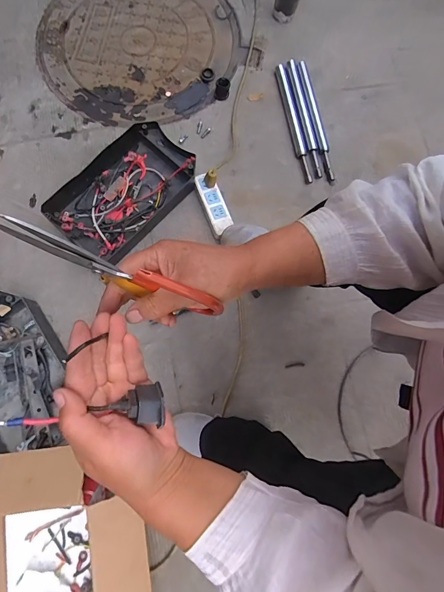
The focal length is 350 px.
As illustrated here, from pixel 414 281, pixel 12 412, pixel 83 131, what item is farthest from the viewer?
pixel 83 131

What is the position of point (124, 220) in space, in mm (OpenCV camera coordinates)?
(-248, -194, 848)

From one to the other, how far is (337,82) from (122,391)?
1.087m

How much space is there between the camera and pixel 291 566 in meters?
0.285

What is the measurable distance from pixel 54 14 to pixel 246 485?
1.322 m

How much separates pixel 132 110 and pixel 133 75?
11.6 cm

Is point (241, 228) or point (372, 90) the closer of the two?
point (241, 228)

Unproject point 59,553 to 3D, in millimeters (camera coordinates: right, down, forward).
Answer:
(-335, 518, 761)

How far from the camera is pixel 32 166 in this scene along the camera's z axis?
2.820ft

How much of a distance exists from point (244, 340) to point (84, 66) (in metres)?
0.911

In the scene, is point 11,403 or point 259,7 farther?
point 259,7

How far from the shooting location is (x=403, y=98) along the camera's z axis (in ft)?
3.421

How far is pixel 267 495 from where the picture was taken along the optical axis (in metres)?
0.322

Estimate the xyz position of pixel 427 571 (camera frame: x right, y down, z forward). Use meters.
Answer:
(0.129, 0.171, 0.253)

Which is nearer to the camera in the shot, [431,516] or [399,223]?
[431,516]

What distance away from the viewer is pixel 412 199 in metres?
0.324

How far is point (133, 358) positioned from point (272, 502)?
6.55 inches

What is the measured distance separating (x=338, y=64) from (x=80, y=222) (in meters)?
0.883

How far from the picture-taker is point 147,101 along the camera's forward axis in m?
0.924

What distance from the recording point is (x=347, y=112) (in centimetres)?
100.9

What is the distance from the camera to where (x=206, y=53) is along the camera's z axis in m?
0.951

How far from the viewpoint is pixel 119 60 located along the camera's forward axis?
93.6 centimetres

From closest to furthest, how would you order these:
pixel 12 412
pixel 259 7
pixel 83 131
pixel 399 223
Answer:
pixel 399 223
pixel 12 412
pixel 83 131
pixel 259 7
